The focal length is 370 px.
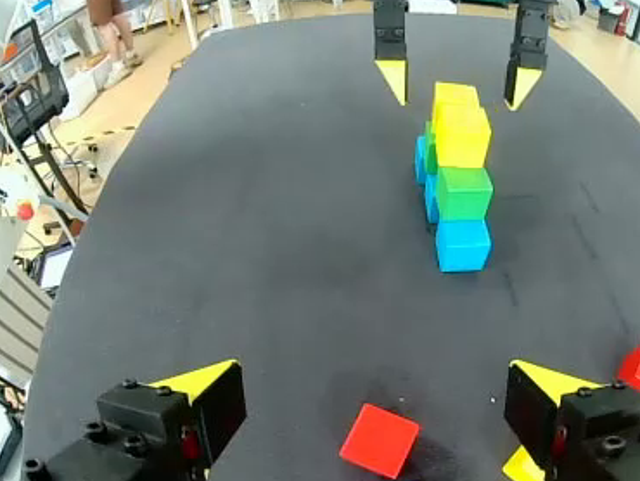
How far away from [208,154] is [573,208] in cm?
35.9

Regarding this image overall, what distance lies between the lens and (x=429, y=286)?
0.239m

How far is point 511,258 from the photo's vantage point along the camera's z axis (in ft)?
0.793

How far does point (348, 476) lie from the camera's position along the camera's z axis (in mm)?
170

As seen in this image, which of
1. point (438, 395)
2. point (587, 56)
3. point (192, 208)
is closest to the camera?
point (438, 395)

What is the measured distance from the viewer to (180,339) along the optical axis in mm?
238

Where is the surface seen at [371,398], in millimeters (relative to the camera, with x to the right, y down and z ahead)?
(27, 92, 197)

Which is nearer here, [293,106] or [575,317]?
[575,317]

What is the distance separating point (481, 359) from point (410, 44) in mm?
490

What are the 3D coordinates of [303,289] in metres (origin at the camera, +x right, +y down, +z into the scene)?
(-0.012, 0.034, 0.251)

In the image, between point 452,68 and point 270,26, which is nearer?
point 452,68

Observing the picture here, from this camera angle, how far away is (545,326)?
204 millimetres

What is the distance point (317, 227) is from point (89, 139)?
2505 mm

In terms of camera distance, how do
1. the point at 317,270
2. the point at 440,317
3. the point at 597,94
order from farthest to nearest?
the point at 597,94
the point at 317,270
the point at 440,317

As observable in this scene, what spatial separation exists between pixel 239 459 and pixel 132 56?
3589 mm

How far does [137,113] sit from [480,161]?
2.505m

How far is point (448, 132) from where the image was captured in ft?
0.673

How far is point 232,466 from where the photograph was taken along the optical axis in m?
0.181

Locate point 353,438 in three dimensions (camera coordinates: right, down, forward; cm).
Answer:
(1.3, 9.6, 15.8)

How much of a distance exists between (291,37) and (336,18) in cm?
12.2

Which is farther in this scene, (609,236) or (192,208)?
(192,208)

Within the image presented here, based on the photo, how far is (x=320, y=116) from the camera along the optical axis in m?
0.384

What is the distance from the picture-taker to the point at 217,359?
0.226 m
